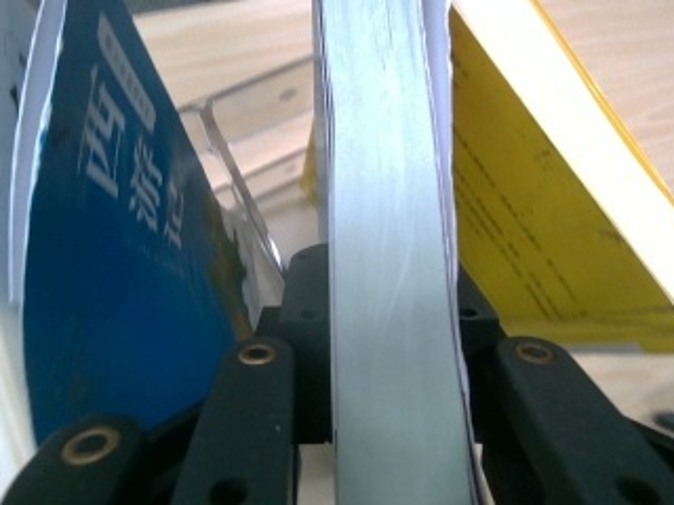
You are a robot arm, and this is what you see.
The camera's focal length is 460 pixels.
<question>At what distance from the camera does the point at <247, 203> appear (inches)? Number only.</question>
<answer>12.8</answer>
<question>Work out how far the point at <622, 62> is from the camera's viewpoint. Answer in inches. Number only.</question>
<answer>15.1</answer>
<question>What is the depth value of the point at <670, 146> (inches)? Number only.</question>
<answer>14.8</answer>
<question>Say which is more distant from the camera: the point at <670, 116> or the point at <264, 253>.</question>
<answer>point at <670, 116></answer>
<question>The point at <276, 110> is less than 20 inches from camera, true?</question>
<answer>yes</answer>
<question>What is the true 3D distance from the point at <670, 146> to the point at <670, 116> (inches)? Number only.</question>
<answer>1.0</answer>
